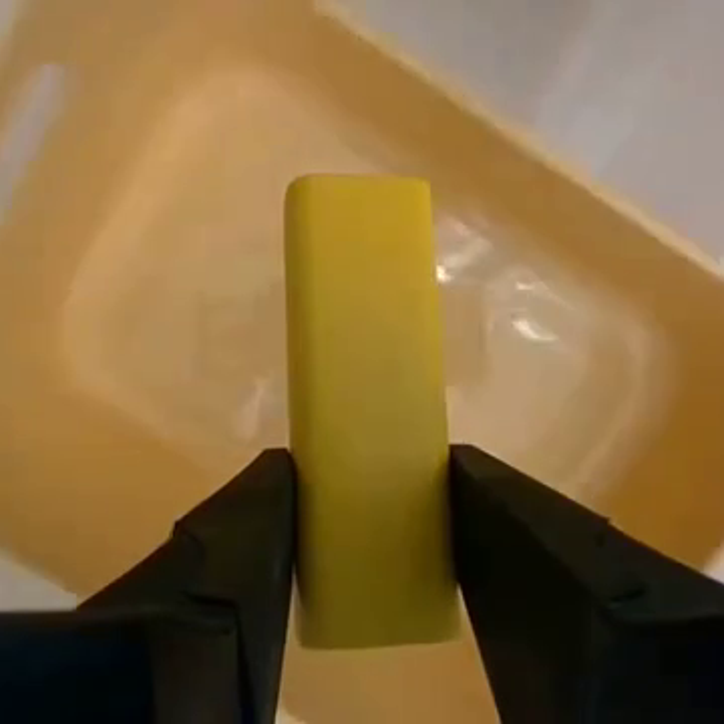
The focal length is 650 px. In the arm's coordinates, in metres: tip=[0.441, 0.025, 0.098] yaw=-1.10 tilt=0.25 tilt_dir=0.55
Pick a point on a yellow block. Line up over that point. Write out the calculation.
Yellow block: at (367, 338)
Going straight down, the gripper lands at: (367, 475)
Gap right in the picture ≈ -0.001 m
Gap up in the picture ≈ 0.024 m
Picture right, in the arm's axes = (cos(yaw), sin(yaw)) = (cos(-1.10), sin(-1.10)) = (0.454, -0.891)
Picture up, in the arm's axes = (-sin(yaw), cos(yaw)) = (0.891, 0.454)
Move = gap right · picture right + gap up · picture up = -0.001 · (0.454, -0.891) + 0.024 · (0.891, 0.454) = (0.021, 0.012) m
New position = tip + move = (0.441, 0.025) + (0.021, 0.012) = (0.462, 0.037) m
Length of the move = √(0.021² + 0.012²) = 0.024 m
Lined up to begin with (within 0.02 m)? 0.024 ≥ 0.02, so no
